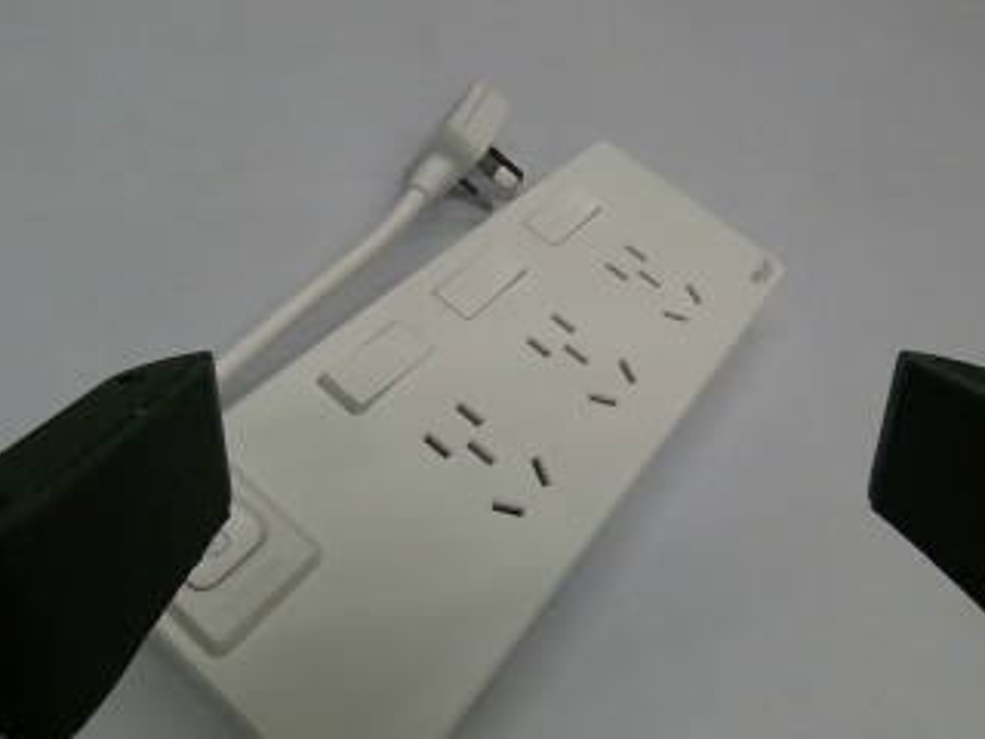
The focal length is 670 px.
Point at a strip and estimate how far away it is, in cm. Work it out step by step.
Location: (577, 383)
Edge pixels: (310, 348), (584, 547)
Apparent size = sqrt((584 - 310)^2 + (547 - 348)^2) = 339 px
Physical size: about 8.5 cm
Distance from the camera = focal length * physical size / apparent size = 670 * 8.5 / 339 = 16.8 cm
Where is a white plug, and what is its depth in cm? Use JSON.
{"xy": [478, 127], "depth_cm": 22.3}
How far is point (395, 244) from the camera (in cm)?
23.1
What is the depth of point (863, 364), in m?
0.25
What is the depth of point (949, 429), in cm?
8.0
